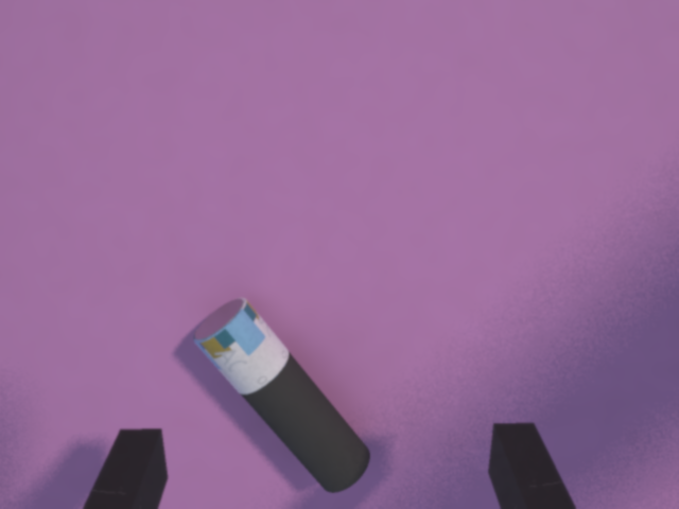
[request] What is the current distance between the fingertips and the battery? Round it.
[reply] 2 cm
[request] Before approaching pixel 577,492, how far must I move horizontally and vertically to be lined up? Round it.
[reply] 7 cm to the right, 4 cm down
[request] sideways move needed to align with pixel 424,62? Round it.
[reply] 2 cm to the right
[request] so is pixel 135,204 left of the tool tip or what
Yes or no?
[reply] yes
